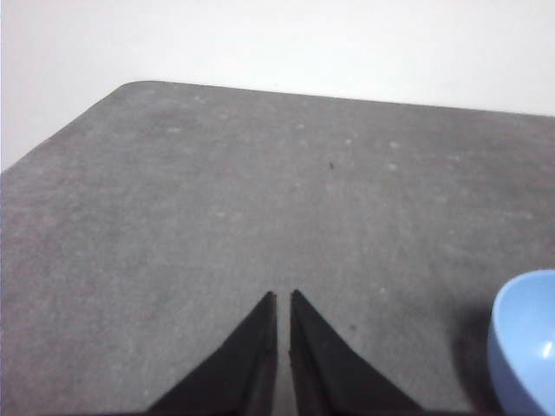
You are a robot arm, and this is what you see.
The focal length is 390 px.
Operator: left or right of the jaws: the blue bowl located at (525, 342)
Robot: Right for the blue bowl located at (525, 342).
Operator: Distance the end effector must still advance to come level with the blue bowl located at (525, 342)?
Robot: That'd be 9.7 centimeters.
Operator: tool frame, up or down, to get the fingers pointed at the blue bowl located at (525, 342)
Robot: Go down.
